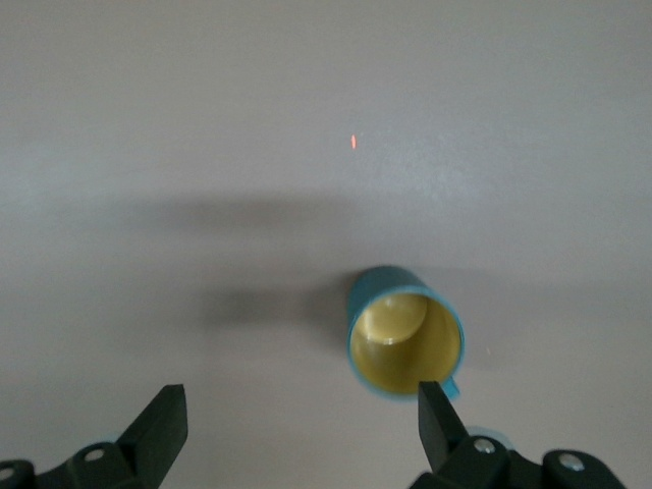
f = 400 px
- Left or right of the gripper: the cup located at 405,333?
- right
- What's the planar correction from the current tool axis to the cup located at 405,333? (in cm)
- right by 8.5 cm; down by 4.6 cm
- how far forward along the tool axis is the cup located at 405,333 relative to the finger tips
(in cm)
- 20.1 cm
